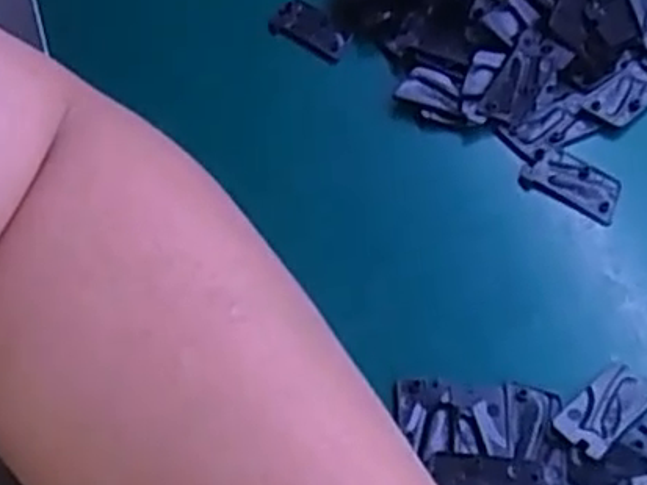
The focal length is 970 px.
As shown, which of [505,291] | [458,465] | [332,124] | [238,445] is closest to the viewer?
[238,445]

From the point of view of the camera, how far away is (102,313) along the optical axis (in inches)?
9.36

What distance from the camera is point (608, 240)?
0.331 metres

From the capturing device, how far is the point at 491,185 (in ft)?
1.130

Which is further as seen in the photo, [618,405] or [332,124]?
[332,124]

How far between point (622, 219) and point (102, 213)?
0.179 m

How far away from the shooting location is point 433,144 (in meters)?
0.355

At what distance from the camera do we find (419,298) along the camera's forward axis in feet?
1.065

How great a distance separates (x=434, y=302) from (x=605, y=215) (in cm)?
6.7

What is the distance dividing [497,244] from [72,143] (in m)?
0.148

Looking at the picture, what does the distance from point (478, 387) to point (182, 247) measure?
109 millimetres

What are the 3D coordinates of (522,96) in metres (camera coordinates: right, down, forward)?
(0.072, -0.053, 0.350)

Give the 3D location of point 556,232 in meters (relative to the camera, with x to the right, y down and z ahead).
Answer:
(0.079, -0.004, 0.334)

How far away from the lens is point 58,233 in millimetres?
248

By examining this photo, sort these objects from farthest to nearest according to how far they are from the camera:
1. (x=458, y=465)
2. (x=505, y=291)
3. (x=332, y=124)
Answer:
(x=332, y=124)
(x=505, y=291)
(x=458, y=465)

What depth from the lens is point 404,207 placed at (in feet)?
1.137

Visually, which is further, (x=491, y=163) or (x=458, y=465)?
(x=491, y=163)

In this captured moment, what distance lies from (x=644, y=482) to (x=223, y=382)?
0.419 feet

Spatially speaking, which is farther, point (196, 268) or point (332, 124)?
point (332, 124)

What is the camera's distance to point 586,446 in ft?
0.958

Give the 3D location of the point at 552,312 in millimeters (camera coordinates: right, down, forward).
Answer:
(73, 22, 319)

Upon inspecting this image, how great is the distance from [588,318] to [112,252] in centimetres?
15.7

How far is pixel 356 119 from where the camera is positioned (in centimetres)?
36.6
